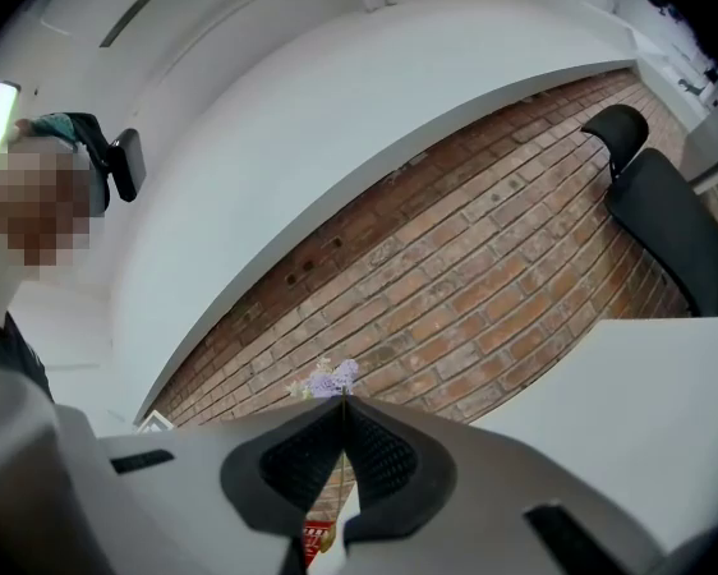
What is the distance between the camera and the surface at x=337, y=176? I need it in m. A rough figure will do.
0.46 metres
I'd like the distance from the camera to the surface at x=220, y=371. I need it in m. A rough figure will do.
0.68 metres
Find the depth of the surface at x=450, y=343. I need it in m. A rough figure will do.
0.46 metres
Can you tell how far the surface at x=282, y=350 is from the camera? I need it in m. A rough figure will do.
0.60 metres
